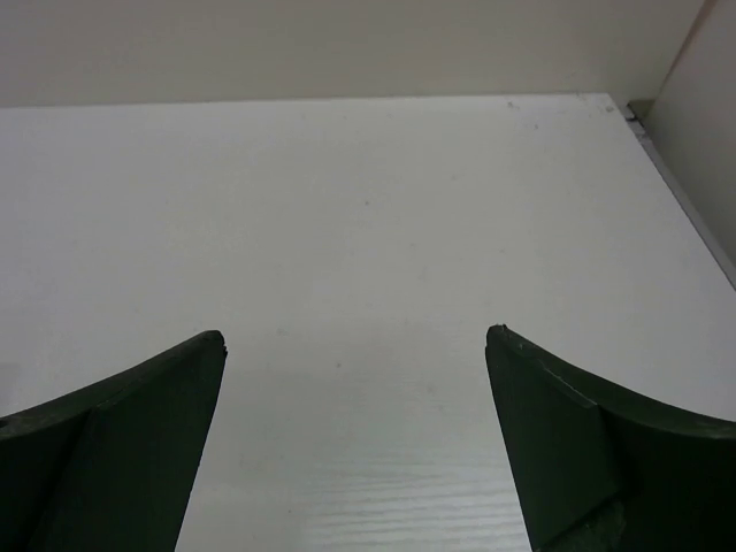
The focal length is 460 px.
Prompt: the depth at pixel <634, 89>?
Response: 488 mm

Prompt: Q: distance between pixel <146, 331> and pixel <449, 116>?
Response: 351 mm

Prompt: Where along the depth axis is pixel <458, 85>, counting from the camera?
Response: 489 mm

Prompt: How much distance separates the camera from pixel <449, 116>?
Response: 471 mm

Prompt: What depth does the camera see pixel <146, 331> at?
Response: 307 mm

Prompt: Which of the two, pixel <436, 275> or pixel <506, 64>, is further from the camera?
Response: Pixel <506, 64>

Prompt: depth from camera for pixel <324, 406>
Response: 271 mm

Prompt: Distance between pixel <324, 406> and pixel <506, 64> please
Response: 398 mm

